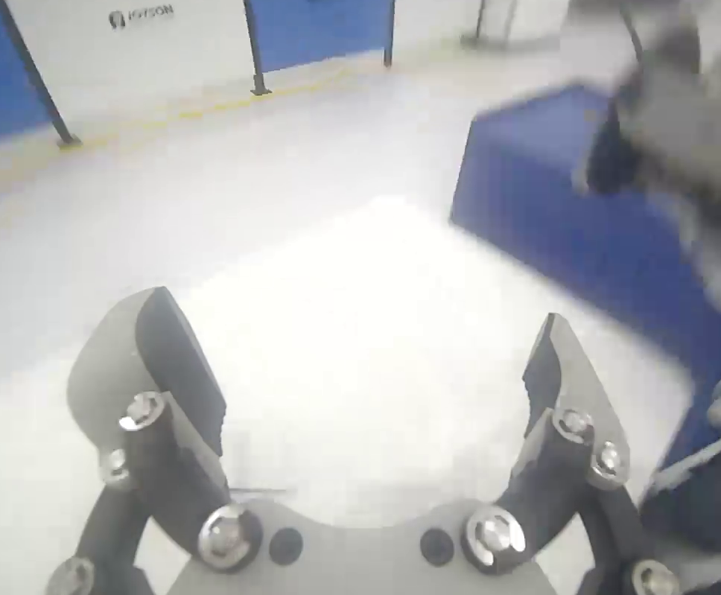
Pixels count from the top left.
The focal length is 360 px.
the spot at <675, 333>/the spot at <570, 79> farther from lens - The spot at <570, 79>
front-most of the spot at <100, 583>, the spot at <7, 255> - The spot at <100, 583>
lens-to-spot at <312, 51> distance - 2.91 meters
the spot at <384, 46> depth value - 3.27 meters
